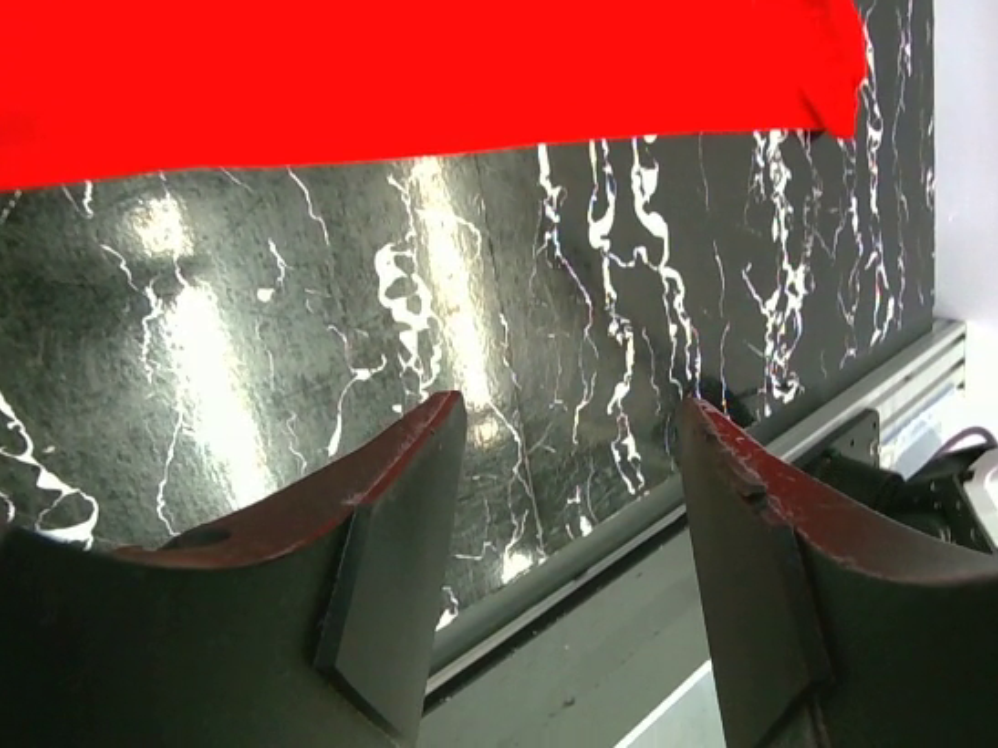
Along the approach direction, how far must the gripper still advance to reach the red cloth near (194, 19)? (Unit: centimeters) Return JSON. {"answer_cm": 16.9}
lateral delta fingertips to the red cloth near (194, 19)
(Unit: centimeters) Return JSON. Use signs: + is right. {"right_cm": -14.1}
